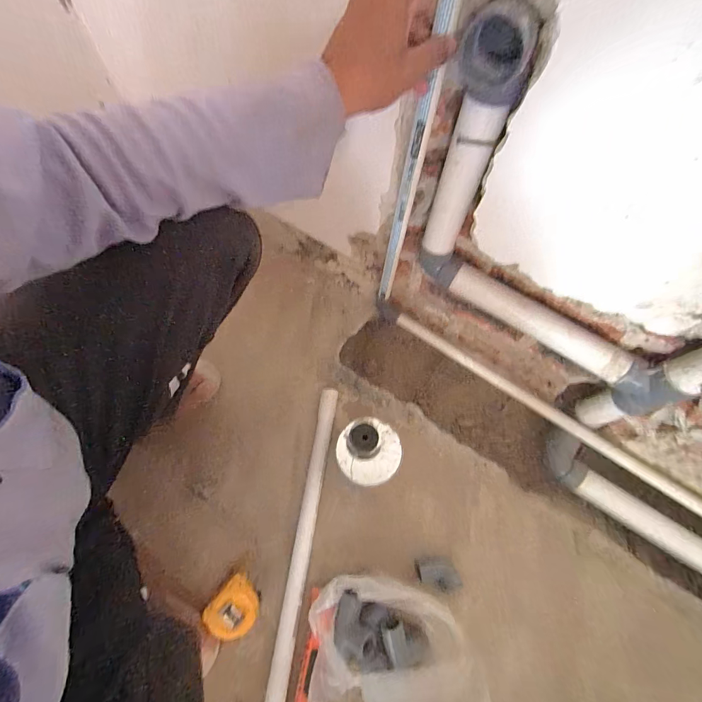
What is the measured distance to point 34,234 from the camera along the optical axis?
22.7 centimetres

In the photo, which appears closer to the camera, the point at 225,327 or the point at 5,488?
the point at 5,488

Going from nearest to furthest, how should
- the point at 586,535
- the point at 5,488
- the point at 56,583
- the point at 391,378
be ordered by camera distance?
the point at 5,488, the point at 56,583, the point at 586,535, the point at 391,378

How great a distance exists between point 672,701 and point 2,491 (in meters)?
0.78

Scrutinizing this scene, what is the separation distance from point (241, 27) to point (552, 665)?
102.8 cm

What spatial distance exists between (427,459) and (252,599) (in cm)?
33.6

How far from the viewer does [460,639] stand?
453 millimetres

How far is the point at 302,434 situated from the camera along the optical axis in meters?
0.62

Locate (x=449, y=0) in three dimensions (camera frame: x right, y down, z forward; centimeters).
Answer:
(8.6, -30.5, 30.6)

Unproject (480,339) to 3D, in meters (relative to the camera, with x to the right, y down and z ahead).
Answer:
(0.252, -0.021, 0.684)

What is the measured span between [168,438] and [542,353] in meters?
0.67

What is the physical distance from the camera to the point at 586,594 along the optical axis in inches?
20.57

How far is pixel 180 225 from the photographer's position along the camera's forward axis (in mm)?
300

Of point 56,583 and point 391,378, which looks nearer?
point 56,583

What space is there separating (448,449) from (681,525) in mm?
397

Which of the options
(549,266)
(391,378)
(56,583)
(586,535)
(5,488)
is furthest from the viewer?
(391,378)

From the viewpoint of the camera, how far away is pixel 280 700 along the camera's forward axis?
452 mm

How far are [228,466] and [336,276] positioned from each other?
0.42m

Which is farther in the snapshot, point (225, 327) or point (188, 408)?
point (225, 327)

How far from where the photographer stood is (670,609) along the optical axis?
508 mm

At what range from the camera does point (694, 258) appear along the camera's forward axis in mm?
333

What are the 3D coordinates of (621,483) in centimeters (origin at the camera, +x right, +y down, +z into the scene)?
(49.0, 24.1, 63.8)

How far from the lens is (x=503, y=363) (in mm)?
681
